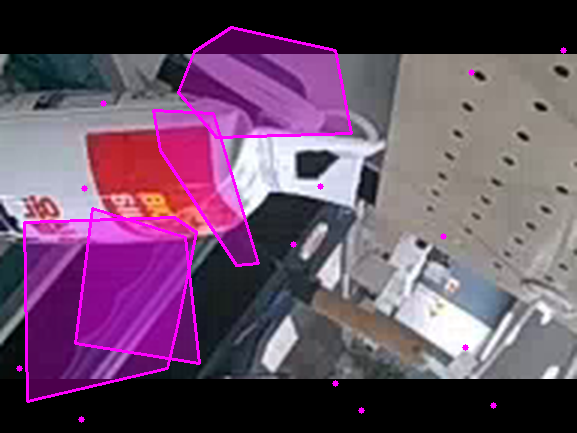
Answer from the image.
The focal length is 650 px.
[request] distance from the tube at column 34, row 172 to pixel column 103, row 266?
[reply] Straight line: 1549 mm.
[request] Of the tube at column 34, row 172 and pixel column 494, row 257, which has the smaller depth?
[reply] Closer: the tube at column 34, row 172
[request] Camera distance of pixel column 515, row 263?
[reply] Pixel column 515, row 263 sits about 456 mm away.
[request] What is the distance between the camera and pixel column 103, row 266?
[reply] Depth: 1571 mm.
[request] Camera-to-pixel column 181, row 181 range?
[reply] It's 82 mm away.
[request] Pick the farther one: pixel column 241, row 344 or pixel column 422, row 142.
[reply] It would be pixel column 241, row 344.
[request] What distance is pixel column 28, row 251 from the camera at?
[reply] 369 mm.
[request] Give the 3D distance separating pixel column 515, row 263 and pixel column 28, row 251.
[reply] I get 315 mm.
